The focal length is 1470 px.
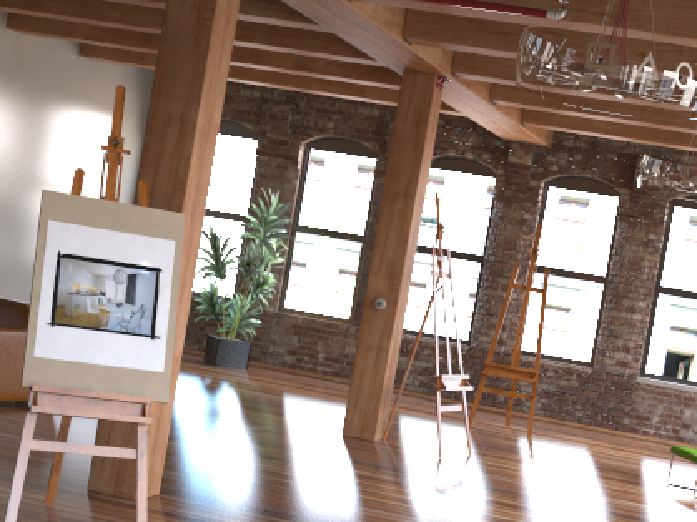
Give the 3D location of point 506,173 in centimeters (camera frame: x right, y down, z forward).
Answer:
(182, -100, 1692)

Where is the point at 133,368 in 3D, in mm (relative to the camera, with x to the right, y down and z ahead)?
(-1024, 521, 7262)

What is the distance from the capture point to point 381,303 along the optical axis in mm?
12250

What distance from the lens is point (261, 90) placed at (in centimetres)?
1787

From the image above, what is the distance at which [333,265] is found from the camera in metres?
17.7

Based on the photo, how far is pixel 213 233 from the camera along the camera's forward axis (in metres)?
17.1

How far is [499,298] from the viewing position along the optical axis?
55.5ft

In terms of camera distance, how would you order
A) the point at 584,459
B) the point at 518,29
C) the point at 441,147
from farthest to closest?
the point at 441,147
the point at 584,459
the point at 518,29

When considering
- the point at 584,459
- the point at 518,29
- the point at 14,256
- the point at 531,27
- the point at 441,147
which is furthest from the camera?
the point at 441,147

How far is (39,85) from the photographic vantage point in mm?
15883

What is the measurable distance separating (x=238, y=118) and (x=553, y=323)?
450 centimetres

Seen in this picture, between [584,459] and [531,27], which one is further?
[584,459]

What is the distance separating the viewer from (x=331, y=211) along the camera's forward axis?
17.8m

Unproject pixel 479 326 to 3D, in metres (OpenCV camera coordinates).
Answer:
(1.52, 0.76, 16.99)

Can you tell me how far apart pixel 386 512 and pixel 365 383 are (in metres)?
3.45

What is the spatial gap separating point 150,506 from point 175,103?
2.16 metres

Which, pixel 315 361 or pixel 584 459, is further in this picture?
pixel 315 361

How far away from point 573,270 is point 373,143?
9.10 ft

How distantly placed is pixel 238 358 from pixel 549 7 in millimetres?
8819

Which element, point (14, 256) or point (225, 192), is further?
point (225, 192)

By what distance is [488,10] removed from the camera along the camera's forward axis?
911 centimetres

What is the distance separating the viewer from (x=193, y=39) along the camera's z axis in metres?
8.09

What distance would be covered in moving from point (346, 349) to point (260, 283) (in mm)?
1303
